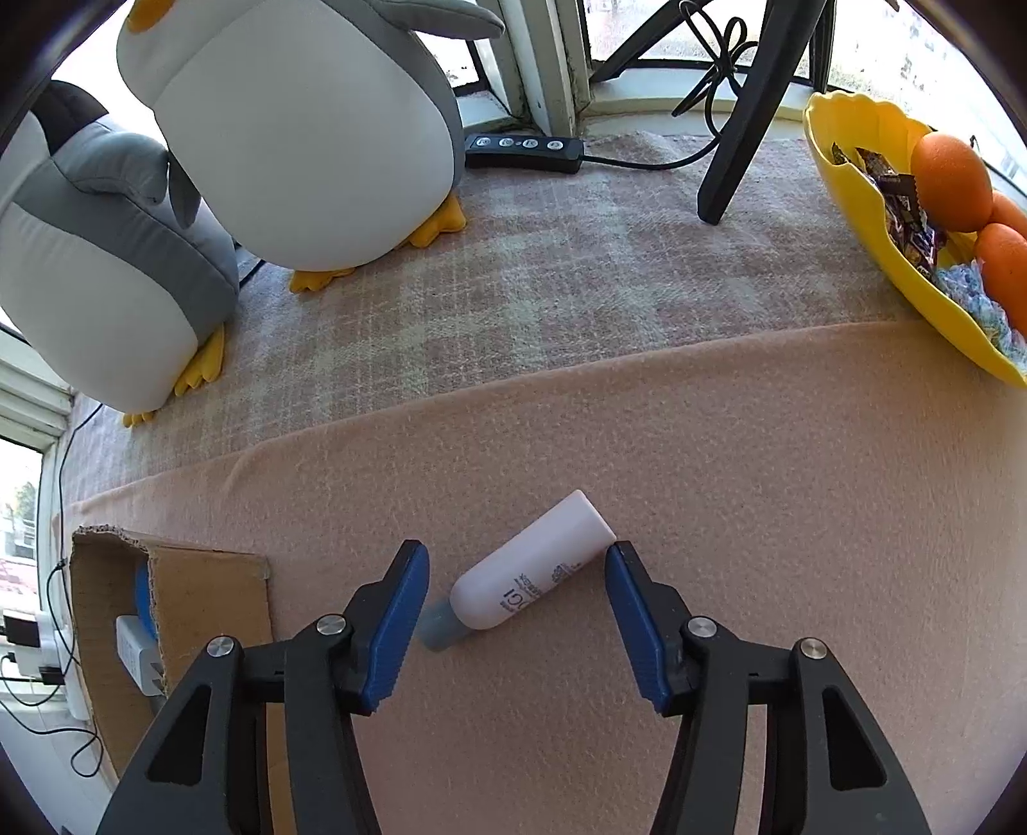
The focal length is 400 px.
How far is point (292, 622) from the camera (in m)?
0.14
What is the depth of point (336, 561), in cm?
14.6
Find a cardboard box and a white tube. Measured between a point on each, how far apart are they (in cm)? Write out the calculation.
Cardboard box: pixel (205, 593), depth ≈ 11.0 cm
White tube: pixel (572, 534), depth ≈ 11.2 cm
Difference across the image ≈ 13.9 cm
Depth difference = 11.2 - 11.0 = 0.2 cm
Distance = √(difference across the image² + depth difference²) = √(13.9² + 0.2²) = 13.9 cm
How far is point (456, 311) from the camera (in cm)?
16.3
